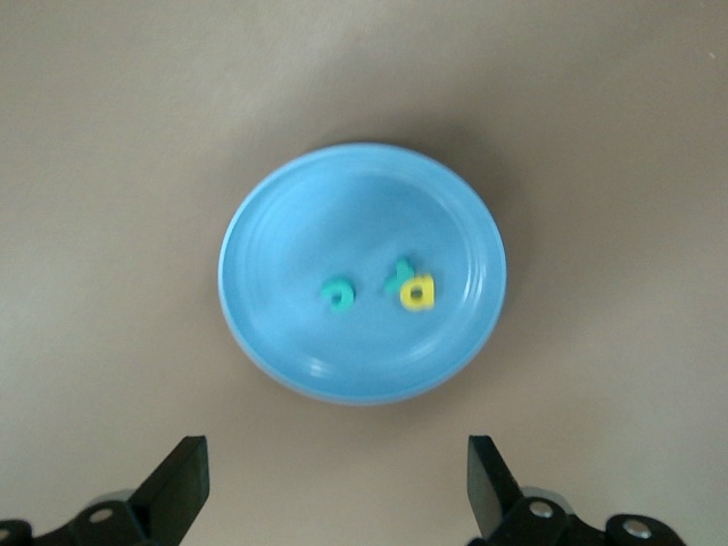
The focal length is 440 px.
end-effector offset to the blue plate near (x=274, y=215):
Left: 52 mm, then up: 92 mm, then forward: 140 mm
